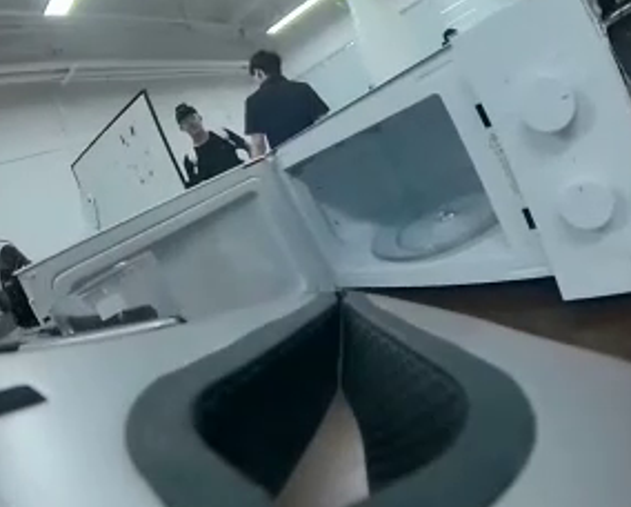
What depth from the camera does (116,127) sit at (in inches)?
73.20

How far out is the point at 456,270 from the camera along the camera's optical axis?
0.38 metres

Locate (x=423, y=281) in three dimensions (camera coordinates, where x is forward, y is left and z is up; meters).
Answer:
(0.419, -0.131, -0.038)

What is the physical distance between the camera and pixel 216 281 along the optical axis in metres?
0.46

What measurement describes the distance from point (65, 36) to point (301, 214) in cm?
408.7

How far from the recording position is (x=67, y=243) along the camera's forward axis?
9.919 ft

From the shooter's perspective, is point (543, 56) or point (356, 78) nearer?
point (543, 56)

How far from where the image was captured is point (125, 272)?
393 mm

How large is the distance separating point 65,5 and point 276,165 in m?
2.81

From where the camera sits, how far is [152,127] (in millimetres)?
1704

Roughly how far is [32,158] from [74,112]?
716 mm

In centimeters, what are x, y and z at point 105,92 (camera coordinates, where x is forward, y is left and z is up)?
(333.5, 255.2, 170.7)

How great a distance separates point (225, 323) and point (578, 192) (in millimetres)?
399

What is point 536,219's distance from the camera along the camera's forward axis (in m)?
0.24

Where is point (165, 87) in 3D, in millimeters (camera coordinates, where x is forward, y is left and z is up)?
(3871, 2043, 2040)

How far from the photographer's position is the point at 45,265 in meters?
0.34

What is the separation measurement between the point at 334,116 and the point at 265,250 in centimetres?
22.3

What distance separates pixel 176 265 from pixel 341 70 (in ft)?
17.75

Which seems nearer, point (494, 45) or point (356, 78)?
point (494, 45)

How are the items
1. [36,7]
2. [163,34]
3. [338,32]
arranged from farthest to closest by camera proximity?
[338,32]
[163,34]
[36,7]

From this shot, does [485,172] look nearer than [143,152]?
Yes

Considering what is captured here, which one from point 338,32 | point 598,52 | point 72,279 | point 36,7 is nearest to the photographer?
point 598,52

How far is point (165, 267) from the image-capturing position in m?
0.42
